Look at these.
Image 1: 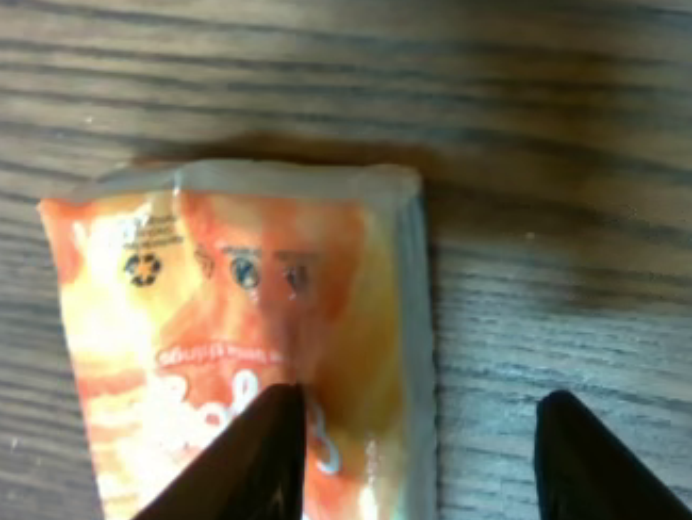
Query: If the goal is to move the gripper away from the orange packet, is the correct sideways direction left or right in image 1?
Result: right
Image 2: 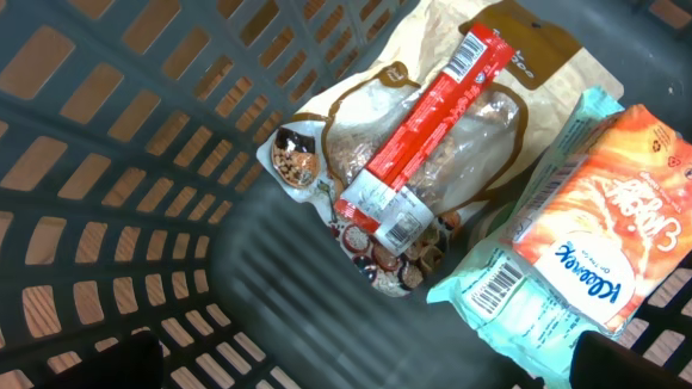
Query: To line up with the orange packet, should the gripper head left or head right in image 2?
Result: right
